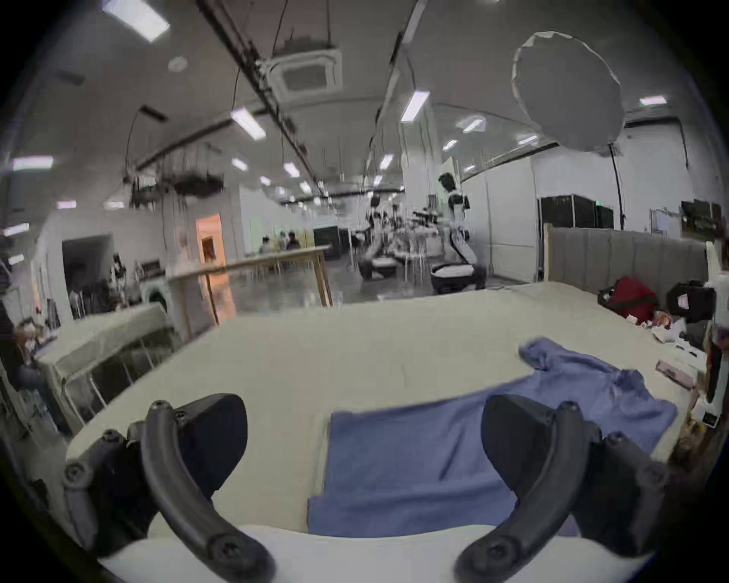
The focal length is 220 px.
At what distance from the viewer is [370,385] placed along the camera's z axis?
1.512 feet

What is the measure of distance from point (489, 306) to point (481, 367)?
19.56 inches

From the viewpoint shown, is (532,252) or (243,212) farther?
(243,212)

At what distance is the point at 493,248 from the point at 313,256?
2867 mm

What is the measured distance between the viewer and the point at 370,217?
3.685 meters

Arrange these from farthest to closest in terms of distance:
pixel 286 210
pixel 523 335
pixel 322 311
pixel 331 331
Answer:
1. pixel 286 210
2. pixel 322 311
3. pixel 331 331
4. pixel 523 335

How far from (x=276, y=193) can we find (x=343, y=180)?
265.6 cm

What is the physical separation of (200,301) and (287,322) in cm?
211.3

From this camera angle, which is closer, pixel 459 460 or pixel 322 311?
pixel 459 460

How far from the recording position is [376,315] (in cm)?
91.4

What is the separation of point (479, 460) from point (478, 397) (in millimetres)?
146

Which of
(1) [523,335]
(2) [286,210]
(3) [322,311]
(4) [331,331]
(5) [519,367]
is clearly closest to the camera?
(5) [519,367]

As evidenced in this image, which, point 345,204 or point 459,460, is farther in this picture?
point 345,204

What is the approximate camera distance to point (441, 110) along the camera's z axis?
5.001 m

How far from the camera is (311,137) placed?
20.867 ft

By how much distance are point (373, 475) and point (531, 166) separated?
329.2 cm

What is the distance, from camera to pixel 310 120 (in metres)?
5.393

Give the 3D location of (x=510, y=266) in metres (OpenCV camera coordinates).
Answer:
(2.175, -0.388, 2.743)

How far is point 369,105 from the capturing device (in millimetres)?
4930

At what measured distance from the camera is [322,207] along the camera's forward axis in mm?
7640

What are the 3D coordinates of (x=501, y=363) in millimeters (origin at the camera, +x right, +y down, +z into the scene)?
(342, 178, 451)

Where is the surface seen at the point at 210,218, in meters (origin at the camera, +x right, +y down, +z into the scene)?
(-5.234, -2.512, 5.818)

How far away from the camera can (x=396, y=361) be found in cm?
54.6
